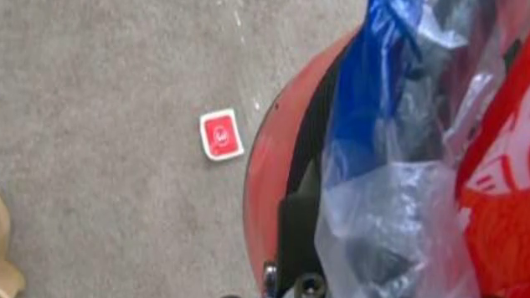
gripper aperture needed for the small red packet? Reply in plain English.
4.8 centimetres, roughly.

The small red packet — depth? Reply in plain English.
Maybe 52.7 centimetres.

